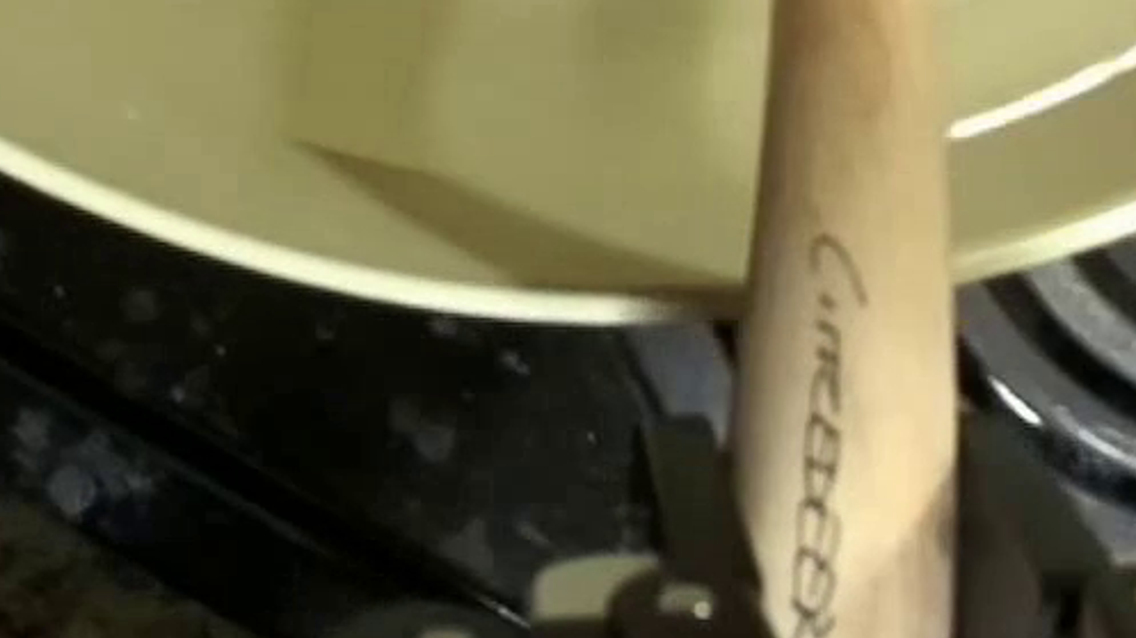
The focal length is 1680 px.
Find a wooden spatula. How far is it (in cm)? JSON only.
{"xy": [851, 321], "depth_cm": 15.7}
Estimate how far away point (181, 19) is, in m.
0.212
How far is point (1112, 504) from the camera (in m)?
0.247
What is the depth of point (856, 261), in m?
0.158
